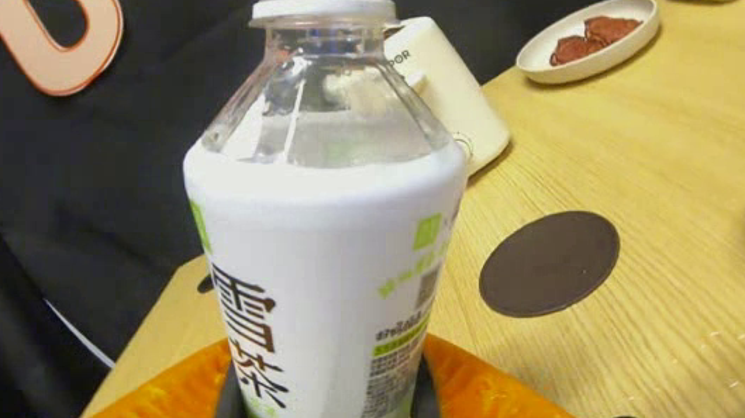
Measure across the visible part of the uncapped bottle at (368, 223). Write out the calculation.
Actual size ≈ 5.2 cm
Opposite edges: (210, 264), (461, 200)
Size in pixels = sqrt((461 - 210)^2 + (264 - 200)^2) = 259 px
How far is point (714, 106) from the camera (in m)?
0.272
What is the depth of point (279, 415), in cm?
9.8
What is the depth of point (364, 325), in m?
0.085
